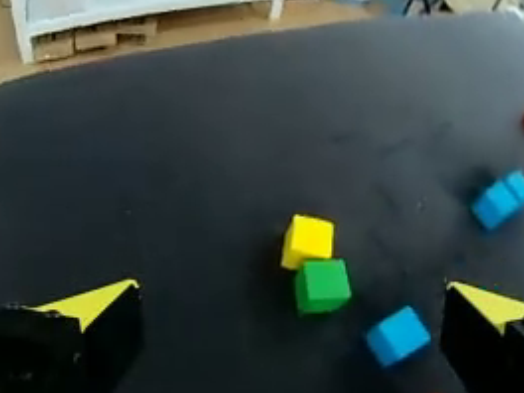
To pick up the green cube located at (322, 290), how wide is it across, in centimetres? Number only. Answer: 3.6
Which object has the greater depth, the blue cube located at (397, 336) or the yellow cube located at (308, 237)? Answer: yellow cube
